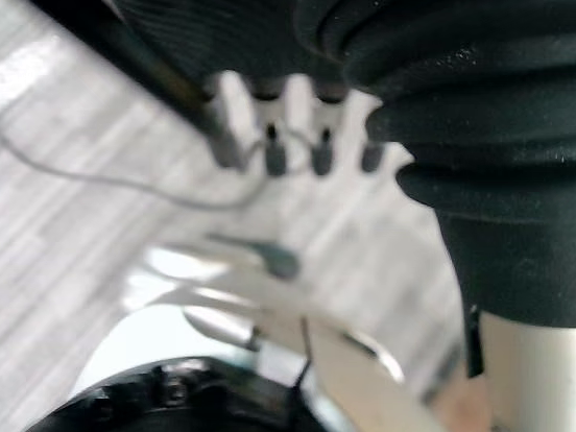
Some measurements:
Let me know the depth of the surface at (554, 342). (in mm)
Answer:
The surface at (554, 342) is at a depth of 66 millimetres.
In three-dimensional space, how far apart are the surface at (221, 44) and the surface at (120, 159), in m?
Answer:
The Euclidean distance from the surface at (221, 44) to the surface at (120, 159) measures 0.513 metres.
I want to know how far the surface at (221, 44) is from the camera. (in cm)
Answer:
The surface at (221, 44) sits 8.6 centimetres from the camera.
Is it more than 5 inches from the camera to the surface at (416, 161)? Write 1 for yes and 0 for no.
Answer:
0
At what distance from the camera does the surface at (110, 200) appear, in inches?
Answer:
The surface at (110, 200) is at a depth of 20.5 inches.
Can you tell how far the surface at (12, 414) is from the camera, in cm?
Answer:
The surface at (12, 414) has a depth from the camera of 47.9 centimetres.
